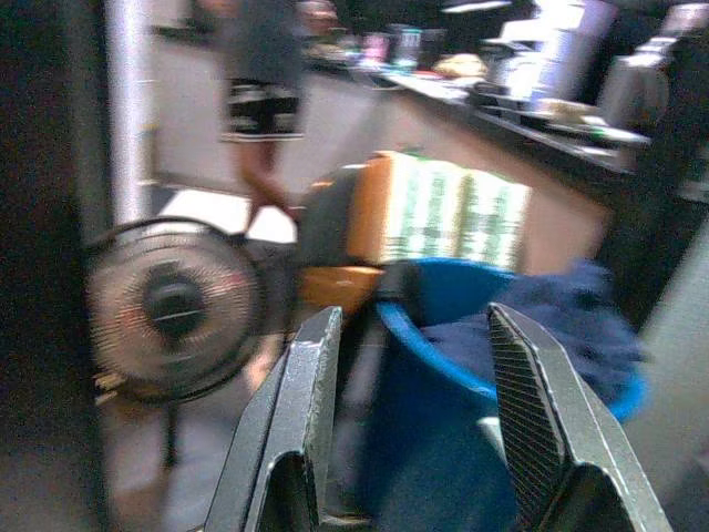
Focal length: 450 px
The spot at (214, 345) or the spot at (136, 17): which one is farther away from the camera?
1: the spot at (214, 345)
2: the spot at (136, 17)
2

Which of the spot at (133, 481) and the spot at (504, 347) is the camera farther from?
1: the spot at (504, 347)
2: the spot at (133, 481)
2

camera to the spot at (238, 357) distance pls
1: 197 millimetres
2: 399 millimetres
3: 812 millimetres
4: 1650 millimetres
3

Order the spot at (581, 441) and the spot at (242, 300) by distance to the camera: which is closest?
1: the spot at (242, 300)
2: the spot at (581, 441)
2

